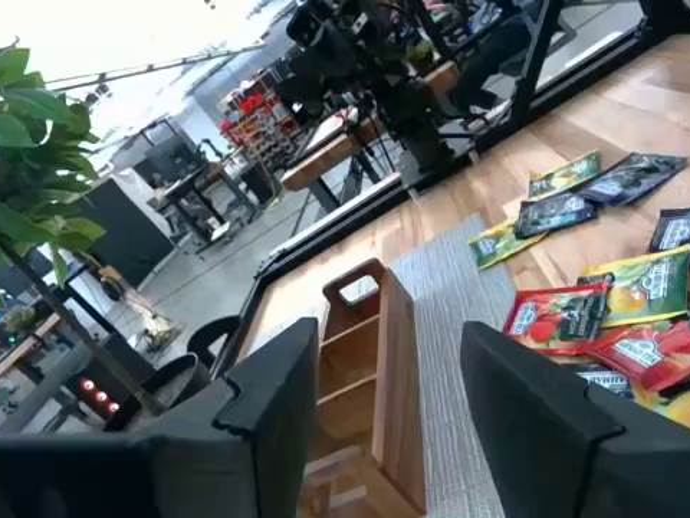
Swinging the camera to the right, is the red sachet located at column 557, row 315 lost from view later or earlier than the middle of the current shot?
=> Later.
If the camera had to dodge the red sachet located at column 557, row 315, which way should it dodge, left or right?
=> Left.
